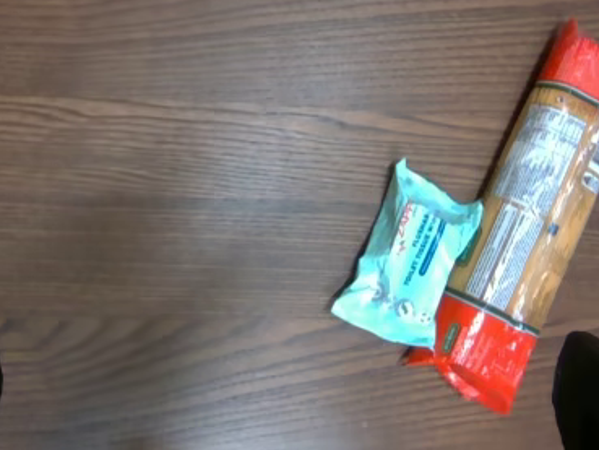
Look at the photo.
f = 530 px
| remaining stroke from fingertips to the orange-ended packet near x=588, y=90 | 32 cm |
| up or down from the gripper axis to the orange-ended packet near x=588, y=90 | down |
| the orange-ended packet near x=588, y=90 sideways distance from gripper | right by 25 cm |
